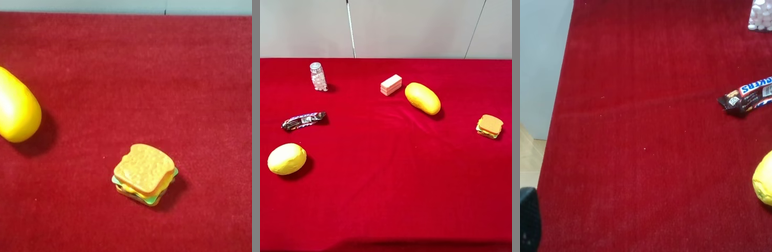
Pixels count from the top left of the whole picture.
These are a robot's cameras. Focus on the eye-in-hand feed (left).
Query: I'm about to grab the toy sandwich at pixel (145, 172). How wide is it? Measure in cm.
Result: 5.7 cm
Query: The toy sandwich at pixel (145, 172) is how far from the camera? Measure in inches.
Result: 16.8 in
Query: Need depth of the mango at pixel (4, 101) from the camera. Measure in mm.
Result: 463 mm
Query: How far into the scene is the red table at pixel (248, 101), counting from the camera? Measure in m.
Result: 0.531 m
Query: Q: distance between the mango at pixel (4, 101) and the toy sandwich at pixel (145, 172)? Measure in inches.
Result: 6.8 in
